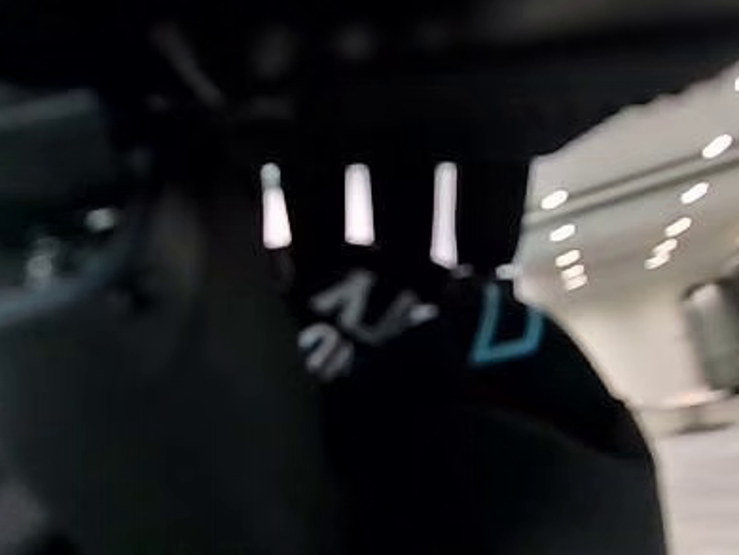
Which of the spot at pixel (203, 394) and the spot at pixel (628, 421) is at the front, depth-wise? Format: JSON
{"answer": "spot at pixel (203, 394)"}
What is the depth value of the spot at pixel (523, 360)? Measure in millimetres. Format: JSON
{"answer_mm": 97}
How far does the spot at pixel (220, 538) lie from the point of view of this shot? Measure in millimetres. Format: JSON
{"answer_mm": 75}
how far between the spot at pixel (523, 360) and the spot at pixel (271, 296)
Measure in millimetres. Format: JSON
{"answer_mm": 47}
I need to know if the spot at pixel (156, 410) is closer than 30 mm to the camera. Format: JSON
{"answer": false}
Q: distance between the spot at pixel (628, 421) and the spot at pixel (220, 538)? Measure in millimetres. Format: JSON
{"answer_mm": 66}
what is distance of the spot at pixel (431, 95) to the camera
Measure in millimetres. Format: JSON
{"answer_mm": 61}
